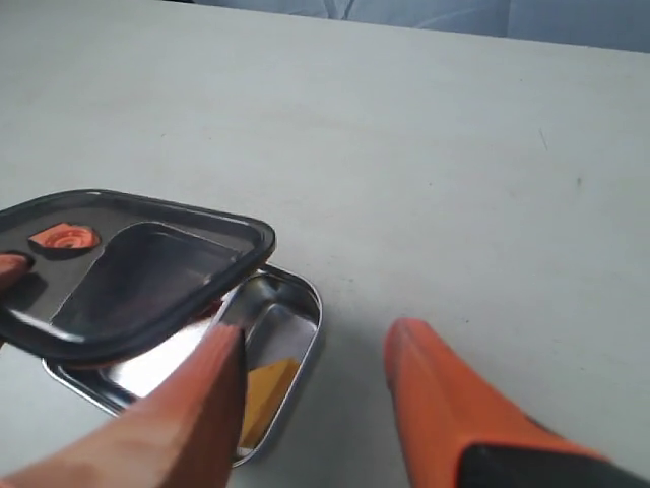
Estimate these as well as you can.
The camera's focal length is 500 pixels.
gripper move toward the yellow cheese at column 266, row 388 (centimetres):
left 4.1; down 18.4; forward 21.8
sideways move to the steel lunch box at column 304, row 309 (centimetres):
left 1.3
tool tip to the steel lunch box at column 304, row 309 along axis (centimetres):
28.3
